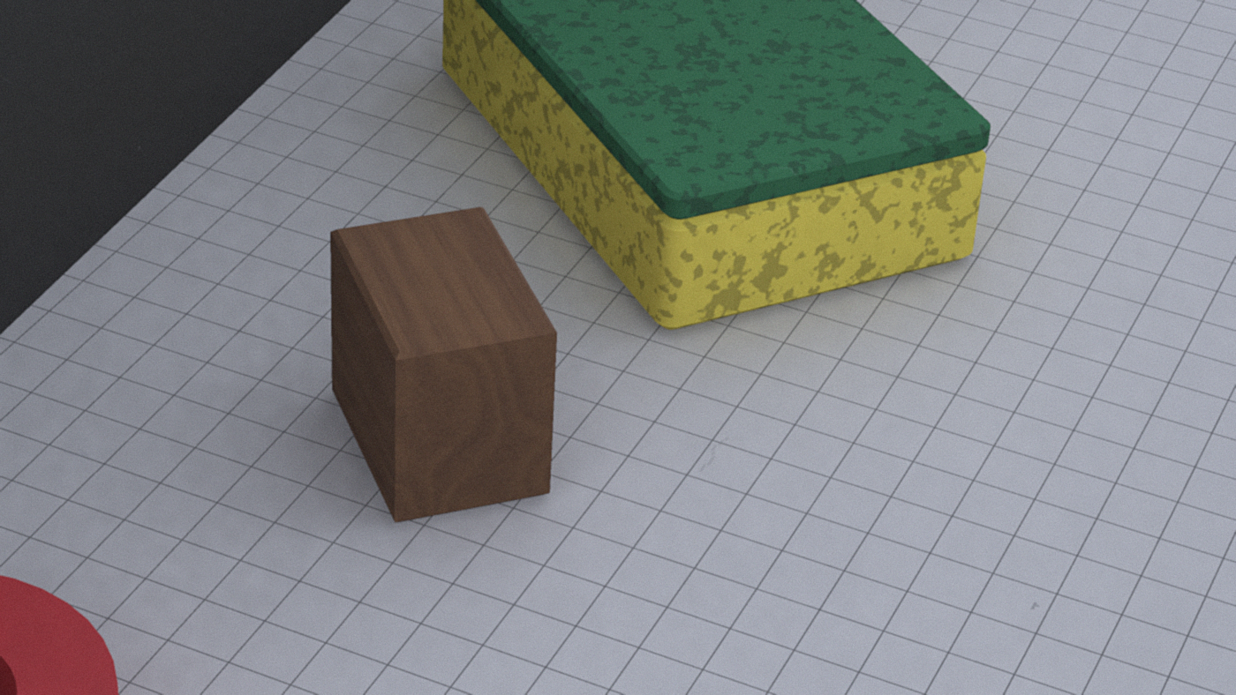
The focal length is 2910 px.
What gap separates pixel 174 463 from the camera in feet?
1.72

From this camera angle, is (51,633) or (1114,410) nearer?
(51,633)

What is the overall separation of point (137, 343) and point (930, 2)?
221mm

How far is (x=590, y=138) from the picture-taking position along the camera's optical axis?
22.63 inches

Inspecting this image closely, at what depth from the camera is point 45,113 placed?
548 mm

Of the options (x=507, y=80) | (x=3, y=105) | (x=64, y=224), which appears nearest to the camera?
(x=3, y=105)

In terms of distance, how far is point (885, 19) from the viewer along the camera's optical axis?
0.67 m

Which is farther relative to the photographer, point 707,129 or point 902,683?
point 707,129

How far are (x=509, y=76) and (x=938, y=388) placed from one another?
0.12 meters

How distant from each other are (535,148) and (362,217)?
39 mm

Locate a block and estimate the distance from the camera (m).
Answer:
[441, 362], 0.496 m

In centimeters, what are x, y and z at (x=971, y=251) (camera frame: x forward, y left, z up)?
(58.9, -7.2, 1.9)

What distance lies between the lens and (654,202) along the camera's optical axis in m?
0.55

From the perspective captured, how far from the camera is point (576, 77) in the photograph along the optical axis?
0.58 m

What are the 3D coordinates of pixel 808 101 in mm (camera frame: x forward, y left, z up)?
(576, -38, 49)

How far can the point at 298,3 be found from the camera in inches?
25.20

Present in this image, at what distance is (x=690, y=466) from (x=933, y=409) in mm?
51

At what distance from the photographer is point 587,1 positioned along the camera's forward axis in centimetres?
60.5
